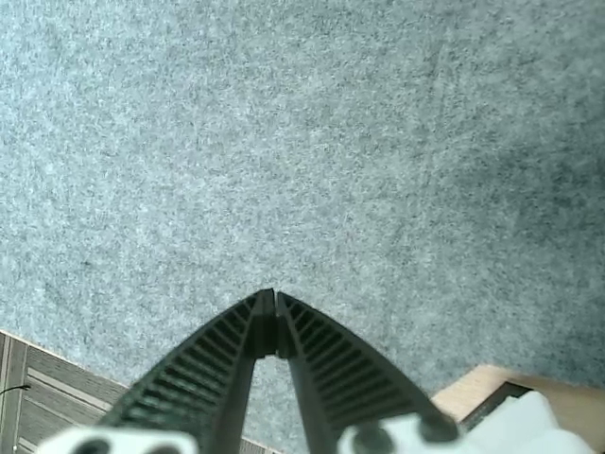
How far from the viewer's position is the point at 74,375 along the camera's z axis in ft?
3.896

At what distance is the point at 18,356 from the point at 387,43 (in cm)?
145.8

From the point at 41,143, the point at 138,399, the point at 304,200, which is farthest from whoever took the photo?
the point at 41,143

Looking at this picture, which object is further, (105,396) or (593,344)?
(105,396)

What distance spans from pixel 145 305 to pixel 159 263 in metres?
0.033

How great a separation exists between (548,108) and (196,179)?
202mm

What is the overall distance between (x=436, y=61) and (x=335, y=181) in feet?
0.266

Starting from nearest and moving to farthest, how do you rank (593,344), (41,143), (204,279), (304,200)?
(593,344), (304,200), (204,279), (41,143)

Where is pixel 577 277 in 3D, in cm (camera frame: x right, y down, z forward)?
(13.1, 2.3, 20.3)

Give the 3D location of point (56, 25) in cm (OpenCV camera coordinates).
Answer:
(-18.2, -15.1, 31.8)

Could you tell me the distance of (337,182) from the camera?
244 millimetres

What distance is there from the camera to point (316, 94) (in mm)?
247

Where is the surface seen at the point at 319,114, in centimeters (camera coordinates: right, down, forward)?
(1.1, -6.5, 24.7)

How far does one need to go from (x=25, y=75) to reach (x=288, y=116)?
228 mm

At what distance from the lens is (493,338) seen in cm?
21.5

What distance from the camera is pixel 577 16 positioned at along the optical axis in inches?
7.84

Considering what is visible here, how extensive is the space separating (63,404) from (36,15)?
3.927 feet

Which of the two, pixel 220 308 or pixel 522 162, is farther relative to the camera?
pixel 220 308

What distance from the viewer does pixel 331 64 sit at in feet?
0.798

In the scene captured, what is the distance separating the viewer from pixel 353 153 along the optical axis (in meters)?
0.241

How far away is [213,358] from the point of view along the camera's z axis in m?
0.100

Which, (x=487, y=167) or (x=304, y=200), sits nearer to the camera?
(x=487, y=167)

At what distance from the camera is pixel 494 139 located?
214 mm
